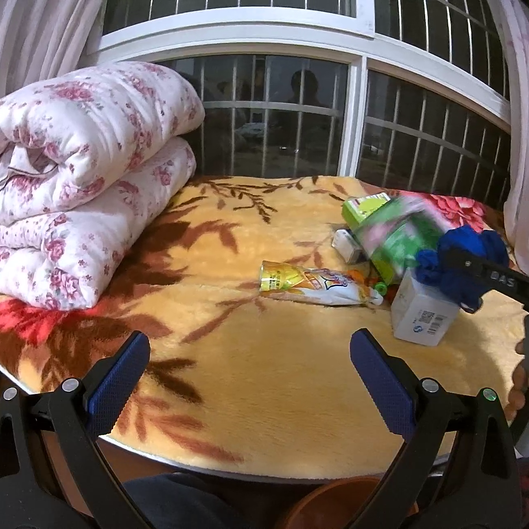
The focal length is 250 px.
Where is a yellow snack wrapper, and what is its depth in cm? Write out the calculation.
Location: (282, 280)
Endpoints: (319, 304), (323, 268)
Size in the image = sqrt((323 - 319)^2 + (304 - 268)^2) = 36 px
Real size: about 4.2 cm
Distance = focal length * real size / size in the image = 250 * 4.2 / 36 = 29.2 cm
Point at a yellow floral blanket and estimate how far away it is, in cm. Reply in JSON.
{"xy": [250, 384], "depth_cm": 19.0}
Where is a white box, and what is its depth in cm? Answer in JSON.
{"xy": [422, 313], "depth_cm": 20.4}
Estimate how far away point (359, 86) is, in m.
0.518
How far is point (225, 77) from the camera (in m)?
0.649
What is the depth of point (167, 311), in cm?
25.4
